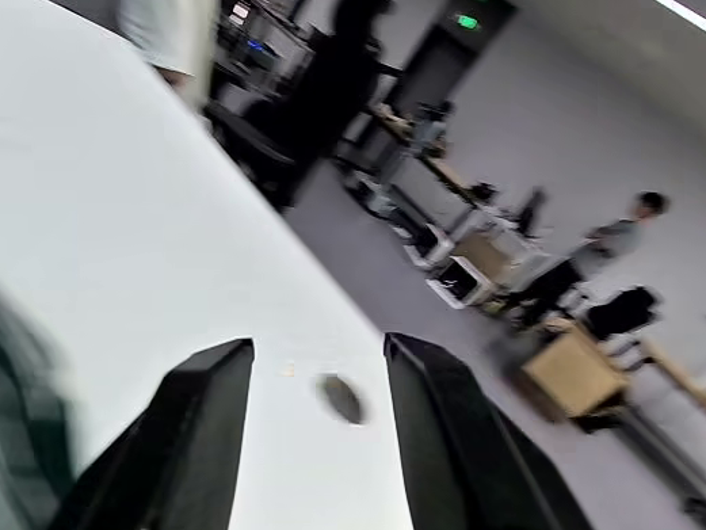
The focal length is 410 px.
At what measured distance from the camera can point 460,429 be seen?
0.06 m

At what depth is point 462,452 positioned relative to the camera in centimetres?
5.7

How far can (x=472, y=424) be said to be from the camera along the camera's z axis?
0.06 metres

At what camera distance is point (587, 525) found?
0.05m

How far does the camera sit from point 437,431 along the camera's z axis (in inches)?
2.50

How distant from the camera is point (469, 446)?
0.06 m

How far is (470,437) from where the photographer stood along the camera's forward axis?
0.06 m
